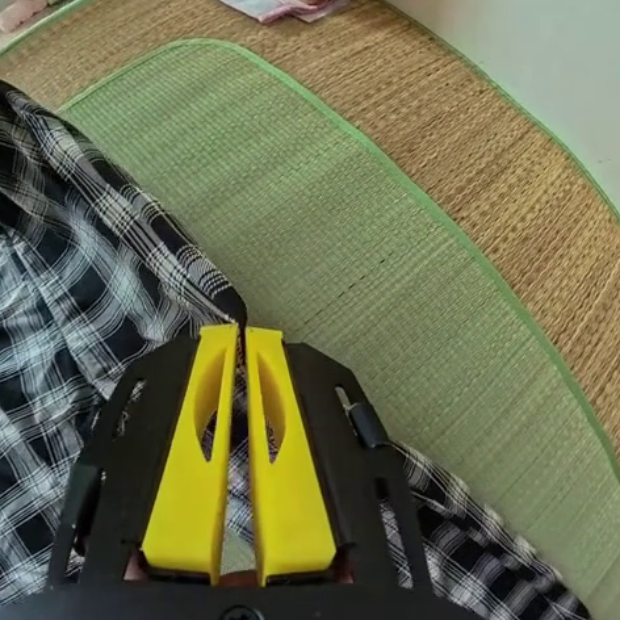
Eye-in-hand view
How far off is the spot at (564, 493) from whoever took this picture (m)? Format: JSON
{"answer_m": 0.364}

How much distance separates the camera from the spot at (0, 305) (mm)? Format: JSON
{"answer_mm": 302}

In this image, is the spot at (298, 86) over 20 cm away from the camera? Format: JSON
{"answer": true}

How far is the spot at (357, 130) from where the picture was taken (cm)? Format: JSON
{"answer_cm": 42.9}

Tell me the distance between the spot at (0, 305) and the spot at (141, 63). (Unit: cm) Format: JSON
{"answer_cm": 38.1}

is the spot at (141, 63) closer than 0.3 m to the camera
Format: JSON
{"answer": false}

